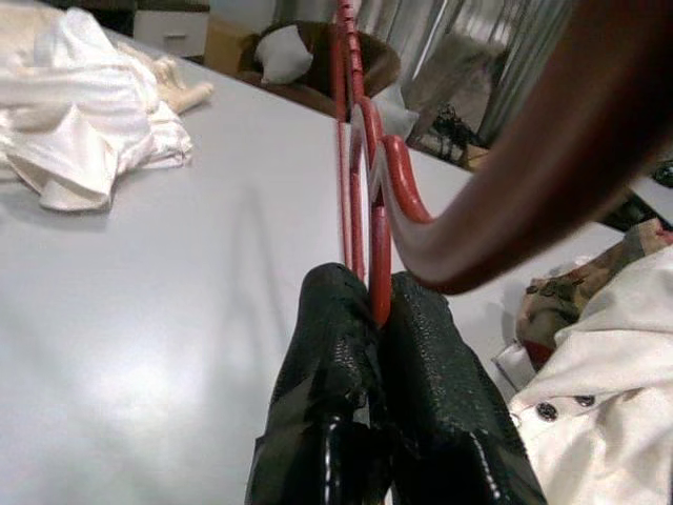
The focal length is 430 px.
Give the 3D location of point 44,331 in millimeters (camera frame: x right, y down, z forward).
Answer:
(-165, 46, 237)

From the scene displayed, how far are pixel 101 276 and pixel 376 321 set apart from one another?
26.6 centimetres

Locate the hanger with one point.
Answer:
[381, 258]

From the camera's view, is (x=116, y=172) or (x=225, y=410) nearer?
(x=225, y=410)

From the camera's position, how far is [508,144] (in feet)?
0.15

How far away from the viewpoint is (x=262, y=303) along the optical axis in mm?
311

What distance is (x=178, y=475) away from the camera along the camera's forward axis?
0.20 metres

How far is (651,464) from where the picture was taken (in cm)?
21.5

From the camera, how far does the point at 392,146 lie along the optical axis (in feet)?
0.25

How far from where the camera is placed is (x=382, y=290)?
0.257ft

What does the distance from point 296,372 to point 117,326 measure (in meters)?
0.23

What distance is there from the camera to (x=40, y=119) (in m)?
0.34

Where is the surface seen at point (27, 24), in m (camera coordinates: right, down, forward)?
(-0.365, -0.267, 0.496)

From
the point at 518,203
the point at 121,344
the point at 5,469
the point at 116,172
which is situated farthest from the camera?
the point at 116,172

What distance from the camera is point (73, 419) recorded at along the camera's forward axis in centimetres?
20.4

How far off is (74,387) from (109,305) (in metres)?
0.06

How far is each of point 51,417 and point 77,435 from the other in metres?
0.02

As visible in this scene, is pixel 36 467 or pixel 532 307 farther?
pixel 532 307
